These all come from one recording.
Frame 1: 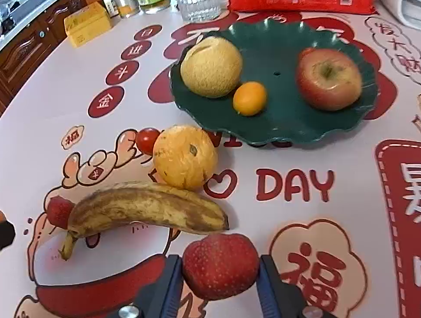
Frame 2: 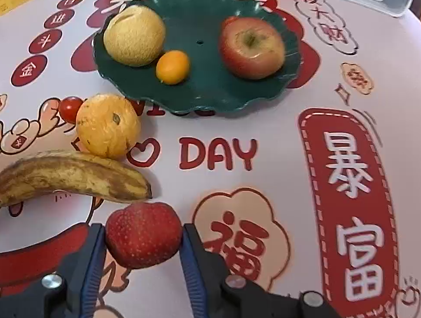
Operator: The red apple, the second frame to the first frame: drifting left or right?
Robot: right
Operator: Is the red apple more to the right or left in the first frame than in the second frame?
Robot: right
